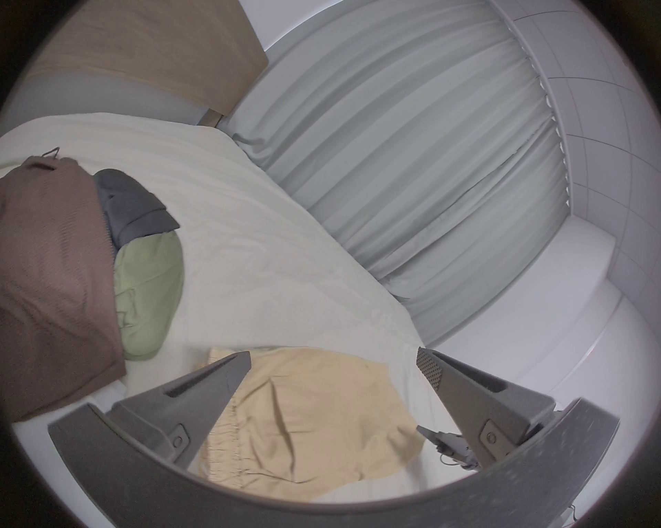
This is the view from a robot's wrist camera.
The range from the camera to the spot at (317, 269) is 23.2 in.
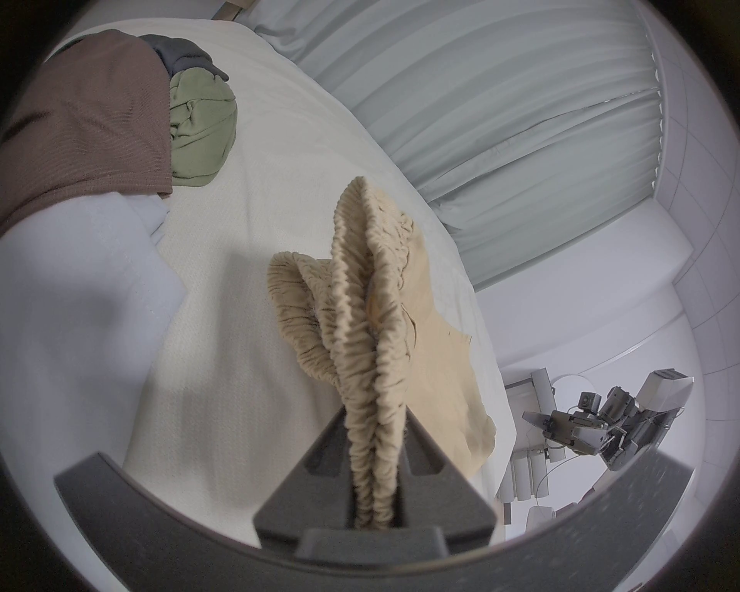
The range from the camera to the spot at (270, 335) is 5.0 in.
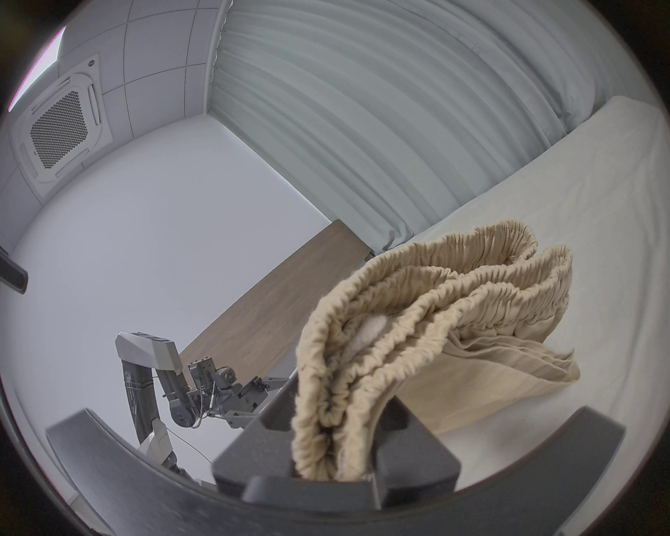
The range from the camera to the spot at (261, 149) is 54.1 in.
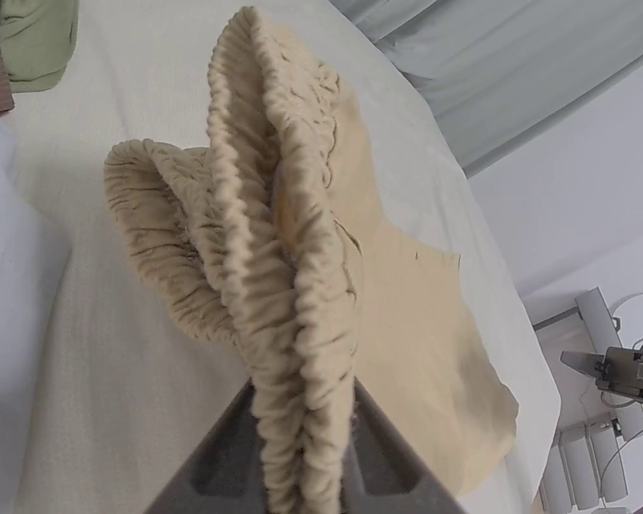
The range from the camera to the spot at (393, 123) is 26.5 in.
